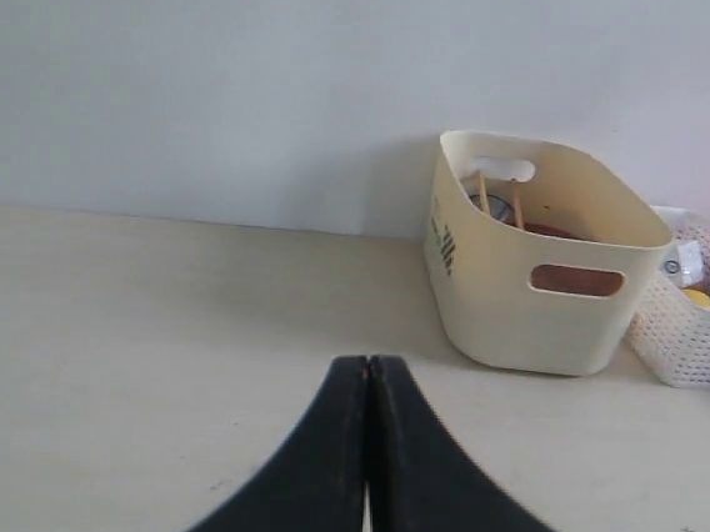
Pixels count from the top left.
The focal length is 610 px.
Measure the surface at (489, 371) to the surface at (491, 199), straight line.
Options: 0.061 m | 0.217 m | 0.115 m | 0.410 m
0.217 m

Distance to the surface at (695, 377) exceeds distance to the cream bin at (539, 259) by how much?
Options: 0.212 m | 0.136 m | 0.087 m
0.087 m

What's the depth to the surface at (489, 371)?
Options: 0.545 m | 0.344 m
0.545 m

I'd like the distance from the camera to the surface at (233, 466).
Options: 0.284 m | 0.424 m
0.424 m

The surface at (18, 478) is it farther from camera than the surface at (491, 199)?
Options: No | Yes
No

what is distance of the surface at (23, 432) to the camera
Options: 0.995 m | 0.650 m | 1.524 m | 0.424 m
0.424 m

